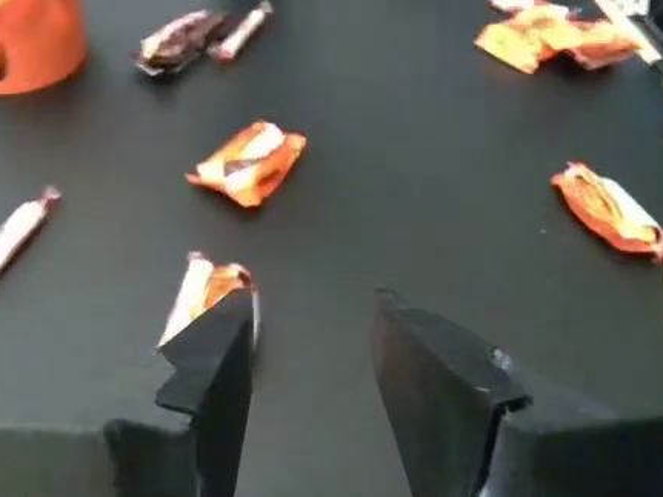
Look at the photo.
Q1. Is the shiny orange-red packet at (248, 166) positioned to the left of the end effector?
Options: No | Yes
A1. Yes

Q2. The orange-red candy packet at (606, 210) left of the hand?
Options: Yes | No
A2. No

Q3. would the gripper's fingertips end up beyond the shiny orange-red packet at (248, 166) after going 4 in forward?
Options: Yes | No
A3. No

